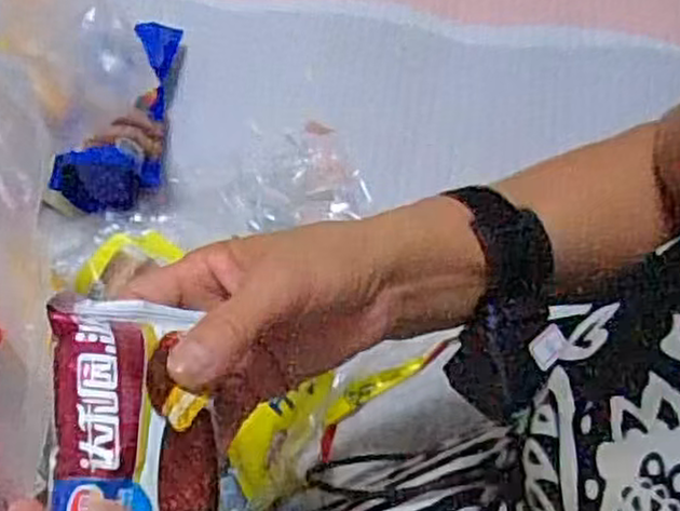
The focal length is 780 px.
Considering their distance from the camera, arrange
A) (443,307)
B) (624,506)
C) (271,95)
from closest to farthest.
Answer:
(624,506), (443,307), (271,95)

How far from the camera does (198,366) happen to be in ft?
0.986

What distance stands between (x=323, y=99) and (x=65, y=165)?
0.882 feet

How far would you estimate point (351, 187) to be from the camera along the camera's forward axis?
69.3 centimetres

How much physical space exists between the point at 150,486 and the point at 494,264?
0.634 feet

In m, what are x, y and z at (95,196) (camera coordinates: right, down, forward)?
(-0.202, -0.049, 0.626)

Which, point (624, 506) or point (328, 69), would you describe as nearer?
point (624, 506)

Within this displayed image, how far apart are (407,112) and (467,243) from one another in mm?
418

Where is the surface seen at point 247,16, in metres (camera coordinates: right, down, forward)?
(-0.095, -0.247, 0.787)

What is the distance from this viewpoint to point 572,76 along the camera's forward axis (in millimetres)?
802

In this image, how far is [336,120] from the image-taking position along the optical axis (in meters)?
0.740

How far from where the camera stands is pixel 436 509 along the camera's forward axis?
1.504 ft

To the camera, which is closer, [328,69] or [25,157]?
[25,157]

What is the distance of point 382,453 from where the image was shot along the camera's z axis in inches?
22.54

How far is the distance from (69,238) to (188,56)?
9.22 inches

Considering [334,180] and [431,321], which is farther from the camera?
[334,180]

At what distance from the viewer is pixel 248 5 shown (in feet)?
2.631

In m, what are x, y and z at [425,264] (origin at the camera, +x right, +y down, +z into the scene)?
(0.038, 0.004, 0.363)

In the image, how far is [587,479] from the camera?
301 millimetres

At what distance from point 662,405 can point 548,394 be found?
0.064 meters

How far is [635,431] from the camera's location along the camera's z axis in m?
0.287

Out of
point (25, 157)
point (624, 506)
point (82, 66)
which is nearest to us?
point (624, 506)

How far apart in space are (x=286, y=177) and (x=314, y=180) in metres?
0.025
